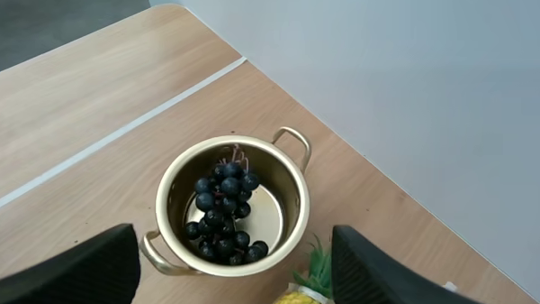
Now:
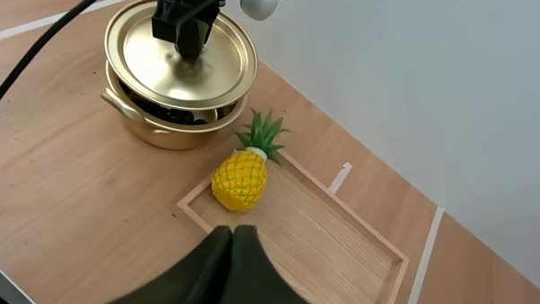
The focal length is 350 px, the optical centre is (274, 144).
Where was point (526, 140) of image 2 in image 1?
out of view
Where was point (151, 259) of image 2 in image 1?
out of view
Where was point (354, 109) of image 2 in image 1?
[460, 211]
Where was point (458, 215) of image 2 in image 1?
out of view
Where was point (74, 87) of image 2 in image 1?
[142, 201]
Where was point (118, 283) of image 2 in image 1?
out of view
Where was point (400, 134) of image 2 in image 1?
[531, 254]
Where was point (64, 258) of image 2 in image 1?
out of view
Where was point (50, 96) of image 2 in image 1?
[121, 213]
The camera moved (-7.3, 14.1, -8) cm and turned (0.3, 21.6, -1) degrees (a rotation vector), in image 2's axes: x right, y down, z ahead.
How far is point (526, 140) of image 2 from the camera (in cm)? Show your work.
Same point in image 1: out of view, so can't triangulate
Estimated depth ~ 44.2 cm
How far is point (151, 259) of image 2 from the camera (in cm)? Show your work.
Same point in image 1: out of view, so can't triangulate
Estimated depth ~ 35.3 cm
